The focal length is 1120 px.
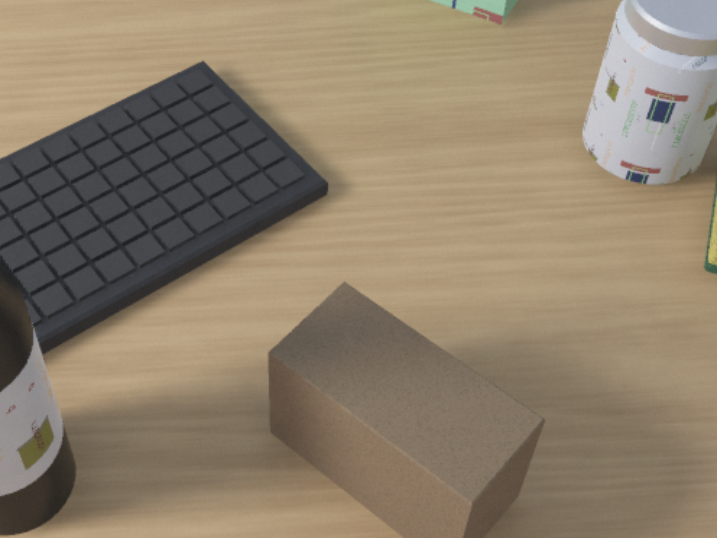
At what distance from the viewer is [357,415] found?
0.480 meters

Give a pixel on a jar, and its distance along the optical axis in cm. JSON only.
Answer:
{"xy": [668, 70], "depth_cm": 59.5}

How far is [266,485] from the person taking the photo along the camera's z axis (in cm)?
53.7

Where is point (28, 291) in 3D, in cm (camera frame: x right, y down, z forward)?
(-17.4, 1.2, 57.9)

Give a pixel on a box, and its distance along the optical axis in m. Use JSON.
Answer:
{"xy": [401, 424], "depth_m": 0.478}

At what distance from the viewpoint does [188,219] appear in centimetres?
61.5

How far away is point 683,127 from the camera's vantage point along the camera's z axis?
0.626 m

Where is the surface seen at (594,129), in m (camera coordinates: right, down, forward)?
(0.137, -0.081, 0.661)

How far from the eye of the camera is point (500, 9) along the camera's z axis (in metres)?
0.743

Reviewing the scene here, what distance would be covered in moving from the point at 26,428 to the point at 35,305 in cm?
13.1

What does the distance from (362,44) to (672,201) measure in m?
0.222

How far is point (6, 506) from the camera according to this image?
0.492 m

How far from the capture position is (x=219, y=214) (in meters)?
0.622

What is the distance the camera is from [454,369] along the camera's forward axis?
497mm
